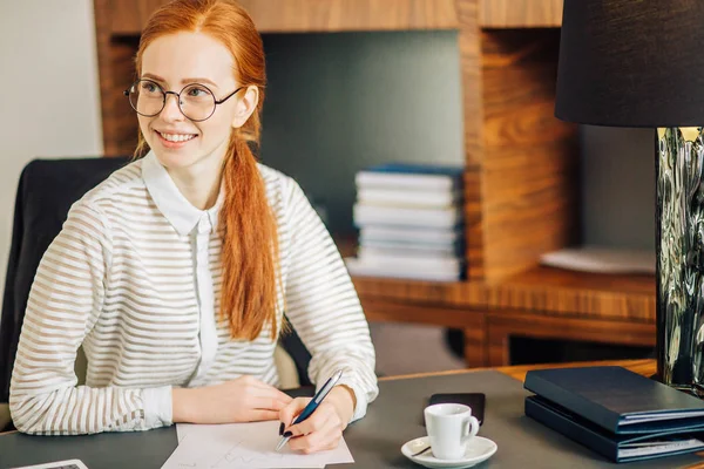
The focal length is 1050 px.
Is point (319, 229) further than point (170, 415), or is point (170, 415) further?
point (319, 229)

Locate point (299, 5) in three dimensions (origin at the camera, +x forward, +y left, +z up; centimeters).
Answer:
(239, 12, 52)

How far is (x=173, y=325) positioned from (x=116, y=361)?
0.37 feet

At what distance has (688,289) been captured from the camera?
159 cm

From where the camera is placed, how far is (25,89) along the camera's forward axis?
106 inches

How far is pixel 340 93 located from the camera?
2.92 meters

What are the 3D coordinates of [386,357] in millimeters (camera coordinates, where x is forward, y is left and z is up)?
(2732, -90, -318)

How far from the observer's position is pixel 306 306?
170cm

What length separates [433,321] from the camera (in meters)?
2.38

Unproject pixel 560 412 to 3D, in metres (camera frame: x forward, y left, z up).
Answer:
(1.42, -0.28, -0.24)

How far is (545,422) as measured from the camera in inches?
56.7

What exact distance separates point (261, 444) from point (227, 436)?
0.18ft

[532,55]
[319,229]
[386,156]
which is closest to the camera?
[319,229]

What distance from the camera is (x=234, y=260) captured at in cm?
162

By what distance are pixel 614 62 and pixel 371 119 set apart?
1438 millimetres

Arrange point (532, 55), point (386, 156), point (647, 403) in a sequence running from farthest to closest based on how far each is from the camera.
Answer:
point (386, 156) > point (532, 55) > point (647, 403)

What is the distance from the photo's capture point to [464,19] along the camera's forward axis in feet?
7.20

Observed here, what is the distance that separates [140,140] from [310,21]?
801 millimetres

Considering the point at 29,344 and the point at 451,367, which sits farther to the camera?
the point at 451,367

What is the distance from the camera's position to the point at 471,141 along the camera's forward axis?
2242 millimetres

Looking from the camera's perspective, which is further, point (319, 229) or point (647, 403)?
point (319, 229)

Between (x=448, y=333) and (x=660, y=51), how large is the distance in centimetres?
130

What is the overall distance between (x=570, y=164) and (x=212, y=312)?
4.10ft
